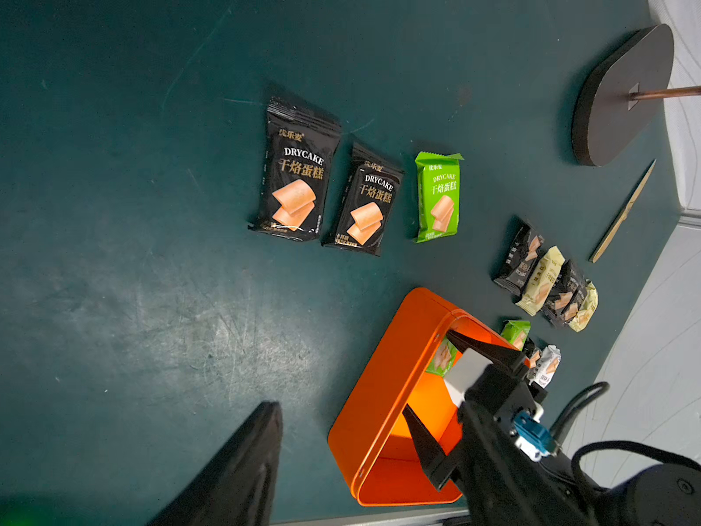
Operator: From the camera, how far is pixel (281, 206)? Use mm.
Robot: 194 millimeters
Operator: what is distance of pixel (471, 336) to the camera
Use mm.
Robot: 313 millimeters
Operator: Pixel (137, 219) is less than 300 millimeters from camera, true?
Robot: yes
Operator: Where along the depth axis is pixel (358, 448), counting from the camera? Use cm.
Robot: 26.6 centimeters
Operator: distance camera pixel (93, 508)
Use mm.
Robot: 215 millimeters
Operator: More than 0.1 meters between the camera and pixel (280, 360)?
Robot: yes
